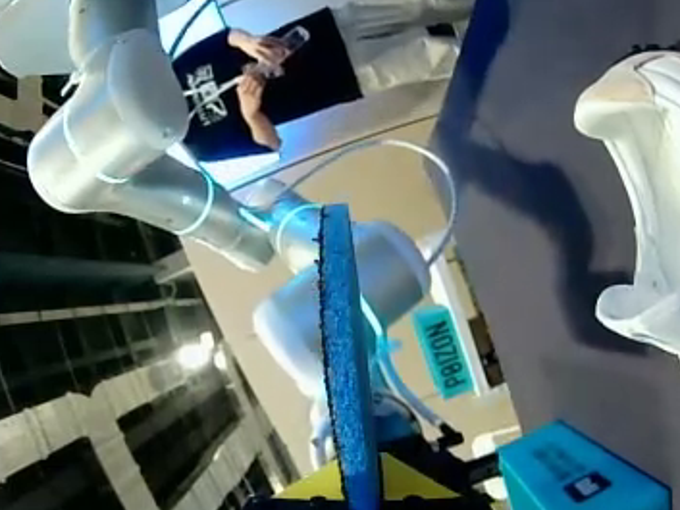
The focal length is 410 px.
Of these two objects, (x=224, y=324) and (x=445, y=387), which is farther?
(x=224, y=324)

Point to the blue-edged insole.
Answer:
[343, 351]

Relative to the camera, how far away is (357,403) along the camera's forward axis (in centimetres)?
7.8

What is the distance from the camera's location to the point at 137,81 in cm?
34.3

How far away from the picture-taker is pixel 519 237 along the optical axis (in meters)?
0.60

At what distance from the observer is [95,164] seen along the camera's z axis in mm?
356

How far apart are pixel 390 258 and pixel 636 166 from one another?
0.781 ft

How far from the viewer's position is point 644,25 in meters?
0.20

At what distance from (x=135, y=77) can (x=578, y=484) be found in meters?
0.72

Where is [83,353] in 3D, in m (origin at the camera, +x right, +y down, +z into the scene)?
(-3.134, 1.088, 4.135)

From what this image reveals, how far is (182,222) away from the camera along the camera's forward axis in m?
0.58

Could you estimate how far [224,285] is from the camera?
224.6 centimetres

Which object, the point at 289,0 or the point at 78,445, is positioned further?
the point at 78,445

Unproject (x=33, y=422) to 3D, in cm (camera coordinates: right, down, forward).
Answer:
(-317.2, 156.5, 301.3)

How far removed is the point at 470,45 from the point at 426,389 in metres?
2.10

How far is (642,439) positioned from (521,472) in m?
0.23

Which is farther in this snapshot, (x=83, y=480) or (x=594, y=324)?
(x=83, y=480)

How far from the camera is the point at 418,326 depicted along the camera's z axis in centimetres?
177.8
